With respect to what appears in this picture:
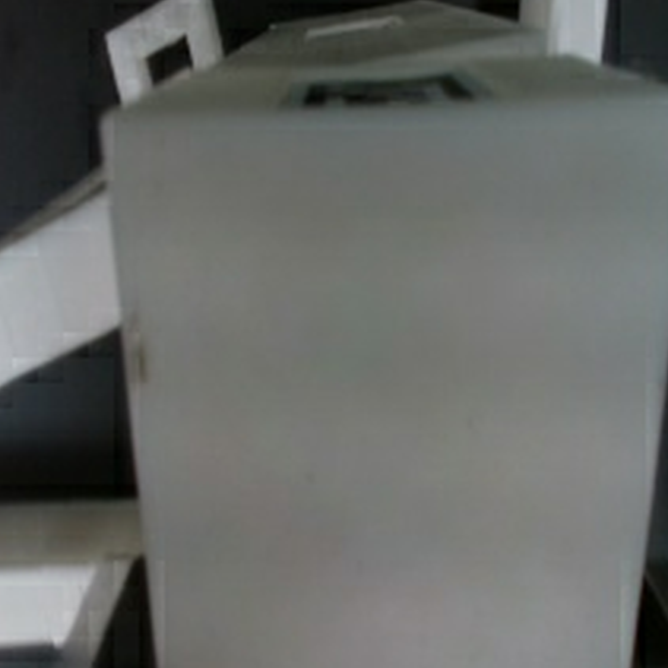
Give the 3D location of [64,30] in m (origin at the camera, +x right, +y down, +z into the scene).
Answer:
(-0.106, -0.067, 0.200)

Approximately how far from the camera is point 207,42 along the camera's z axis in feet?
0.65

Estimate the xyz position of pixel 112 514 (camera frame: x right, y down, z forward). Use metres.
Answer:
(-0.104, 0.047, 0.238)

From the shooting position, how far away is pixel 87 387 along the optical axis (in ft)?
0.76

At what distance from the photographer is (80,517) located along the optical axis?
23.7cm

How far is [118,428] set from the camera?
0.770 feet

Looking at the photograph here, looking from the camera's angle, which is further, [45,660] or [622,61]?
[45,660]

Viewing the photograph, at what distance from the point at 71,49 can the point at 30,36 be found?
1.6 cm

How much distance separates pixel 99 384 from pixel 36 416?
0.099ft

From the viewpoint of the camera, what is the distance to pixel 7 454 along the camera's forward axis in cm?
23.4

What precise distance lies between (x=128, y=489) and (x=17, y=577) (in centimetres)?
4.8

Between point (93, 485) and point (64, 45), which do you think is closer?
point (64, 45)

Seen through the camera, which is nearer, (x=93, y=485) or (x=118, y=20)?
(x=118, y=20)

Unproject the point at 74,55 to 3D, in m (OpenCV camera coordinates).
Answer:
(-0.103, -0.062, 0.202)

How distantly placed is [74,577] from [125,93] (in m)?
0.12

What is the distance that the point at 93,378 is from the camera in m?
0.23

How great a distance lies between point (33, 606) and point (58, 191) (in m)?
0.10

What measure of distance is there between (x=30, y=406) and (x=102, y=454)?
0.03 m

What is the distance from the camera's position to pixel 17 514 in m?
0.24

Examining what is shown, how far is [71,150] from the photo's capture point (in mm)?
209

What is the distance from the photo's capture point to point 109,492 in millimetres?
241
